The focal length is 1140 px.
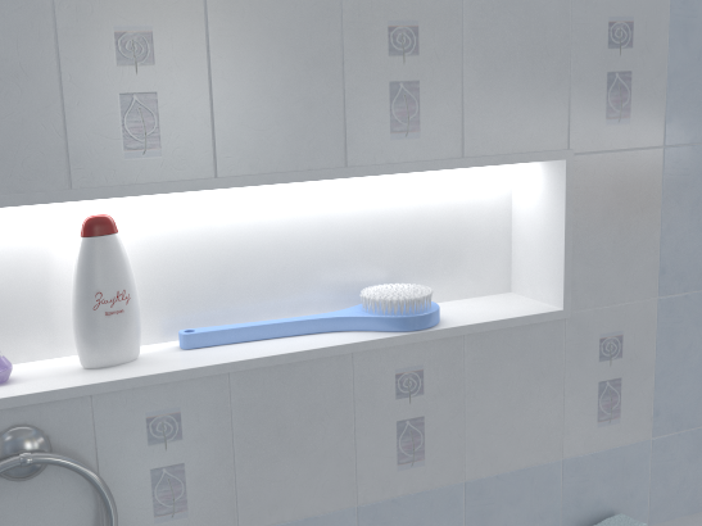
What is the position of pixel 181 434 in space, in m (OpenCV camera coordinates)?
(-0.31, 0.31, 2.07)

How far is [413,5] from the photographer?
2134 mm

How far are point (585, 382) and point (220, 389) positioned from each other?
0.85m

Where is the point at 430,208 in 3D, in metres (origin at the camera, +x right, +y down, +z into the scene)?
(0.17, -0.12, 2.44)

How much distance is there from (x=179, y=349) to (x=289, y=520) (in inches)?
15.6

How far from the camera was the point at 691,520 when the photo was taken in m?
2.65

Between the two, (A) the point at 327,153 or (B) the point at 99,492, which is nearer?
(B) the point at 99,492

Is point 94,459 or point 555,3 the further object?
point 555,3

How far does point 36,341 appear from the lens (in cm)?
212

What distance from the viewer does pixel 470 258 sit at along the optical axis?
2.51 meters

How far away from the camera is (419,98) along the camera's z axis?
217 centimetres

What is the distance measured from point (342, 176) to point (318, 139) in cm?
8

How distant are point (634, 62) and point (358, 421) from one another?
37.0 inches

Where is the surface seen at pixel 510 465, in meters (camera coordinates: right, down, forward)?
(0.34, 0.43, 2.41)

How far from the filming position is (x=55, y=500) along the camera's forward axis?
1.98m

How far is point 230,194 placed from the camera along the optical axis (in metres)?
2.24

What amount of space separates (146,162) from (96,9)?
257 millimetres

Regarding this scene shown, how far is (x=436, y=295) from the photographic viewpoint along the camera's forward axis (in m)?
2.49

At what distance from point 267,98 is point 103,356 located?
55cm

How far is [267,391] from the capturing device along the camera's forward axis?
2.13 m

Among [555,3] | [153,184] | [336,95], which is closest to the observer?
[153,184]

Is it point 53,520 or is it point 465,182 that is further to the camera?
point 465,182

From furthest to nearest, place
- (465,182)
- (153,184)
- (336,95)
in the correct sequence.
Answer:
(465,182) → (336,95) → (153,184)
